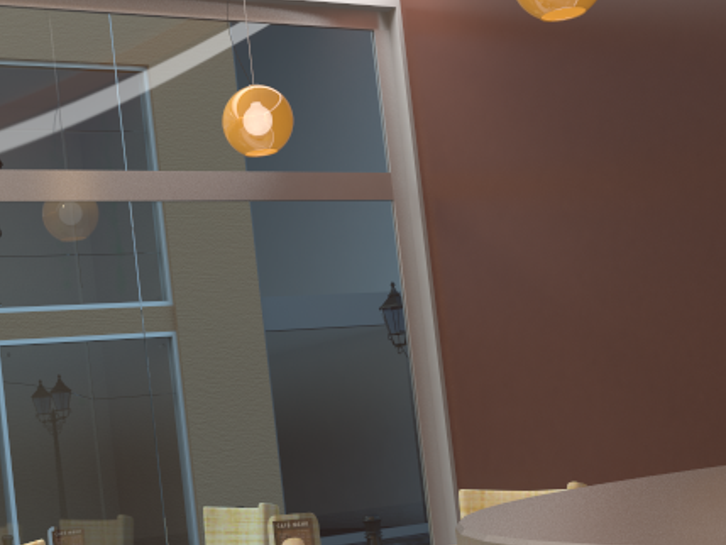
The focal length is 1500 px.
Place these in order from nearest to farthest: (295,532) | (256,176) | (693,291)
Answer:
(295,532) → (693,291) → (256,176)

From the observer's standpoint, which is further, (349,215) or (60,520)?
(349,215)

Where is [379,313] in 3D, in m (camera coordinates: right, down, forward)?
(0.08, 0.21, 7.76)

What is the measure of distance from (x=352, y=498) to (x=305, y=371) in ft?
2.23

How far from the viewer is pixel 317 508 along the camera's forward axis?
7.34 metres

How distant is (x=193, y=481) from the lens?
695cm

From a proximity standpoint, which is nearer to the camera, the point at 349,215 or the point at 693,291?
the point at 693,291

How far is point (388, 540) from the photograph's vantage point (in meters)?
7.55

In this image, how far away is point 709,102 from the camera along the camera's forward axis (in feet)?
21.0

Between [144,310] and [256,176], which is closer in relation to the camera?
[144,310]

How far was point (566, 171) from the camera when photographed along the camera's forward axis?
7.09 m

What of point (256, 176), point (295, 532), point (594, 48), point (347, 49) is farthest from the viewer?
point (347, 49)

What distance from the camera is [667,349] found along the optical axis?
6.60 m

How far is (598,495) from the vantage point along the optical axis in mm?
1868

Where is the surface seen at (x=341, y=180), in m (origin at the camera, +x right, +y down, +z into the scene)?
(-0.12, -0.47, 7.75)

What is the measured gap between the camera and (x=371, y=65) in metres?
8.00

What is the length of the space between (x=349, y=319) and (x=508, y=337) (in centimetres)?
81

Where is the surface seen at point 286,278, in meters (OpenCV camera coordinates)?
(-0.38, 0.03, 7.46)

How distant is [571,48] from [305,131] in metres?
1.40

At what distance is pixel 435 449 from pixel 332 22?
2.26 m

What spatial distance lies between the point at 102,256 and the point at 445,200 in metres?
1.88

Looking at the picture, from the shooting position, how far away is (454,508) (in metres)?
7.73

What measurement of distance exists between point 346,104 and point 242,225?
0.94 m
